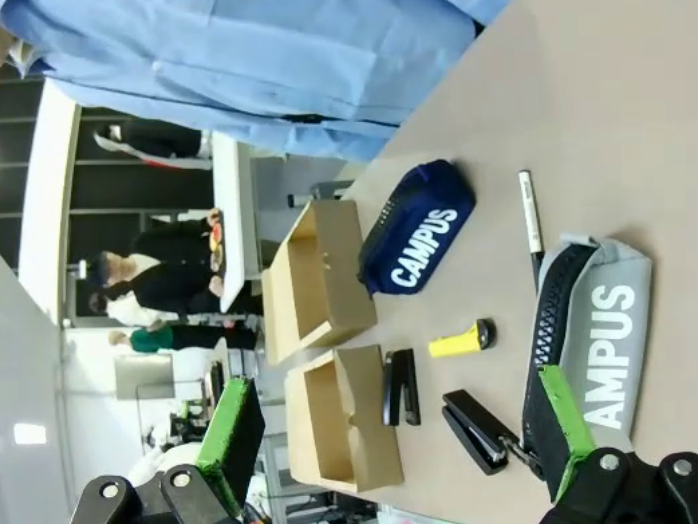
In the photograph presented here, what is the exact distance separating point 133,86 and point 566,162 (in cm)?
65.8

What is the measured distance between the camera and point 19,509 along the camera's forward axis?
9.352ft

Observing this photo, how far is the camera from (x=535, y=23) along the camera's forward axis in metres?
0.467

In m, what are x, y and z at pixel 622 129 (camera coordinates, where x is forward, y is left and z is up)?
(0.381, -0.245, 0.120)

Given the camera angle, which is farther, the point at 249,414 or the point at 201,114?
the point at 201,114

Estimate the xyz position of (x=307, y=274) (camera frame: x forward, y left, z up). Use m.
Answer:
(1.032, 0.088, -0.026)

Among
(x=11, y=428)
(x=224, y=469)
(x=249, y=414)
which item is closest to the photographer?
(x=224, y=469)

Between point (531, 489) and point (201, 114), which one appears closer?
point (531, 489)

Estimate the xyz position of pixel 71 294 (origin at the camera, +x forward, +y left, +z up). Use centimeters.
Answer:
(572.2, 365.6, -42.3)

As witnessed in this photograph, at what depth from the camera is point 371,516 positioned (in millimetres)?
2560

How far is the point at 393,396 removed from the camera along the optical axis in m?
0.712

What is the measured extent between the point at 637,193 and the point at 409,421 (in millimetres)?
493

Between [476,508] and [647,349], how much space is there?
34.6 cm

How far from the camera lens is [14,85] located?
563.8cm

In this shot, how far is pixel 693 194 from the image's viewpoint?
32.0 cm

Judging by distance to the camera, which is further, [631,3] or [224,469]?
[631,3]

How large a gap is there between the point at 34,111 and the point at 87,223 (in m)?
1.862

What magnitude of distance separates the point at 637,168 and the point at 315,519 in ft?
9.245

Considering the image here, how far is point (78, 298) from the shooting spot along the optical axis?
575.5cm

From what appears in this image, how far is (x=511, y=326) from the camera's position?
1.739 feet

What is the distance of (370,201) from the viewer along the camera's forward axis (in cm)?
85.0

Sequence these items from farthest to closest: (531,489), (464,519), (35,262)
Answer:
(35,262) → (464,519) → (531,489)

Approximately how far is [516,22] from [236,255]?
5.726 feet
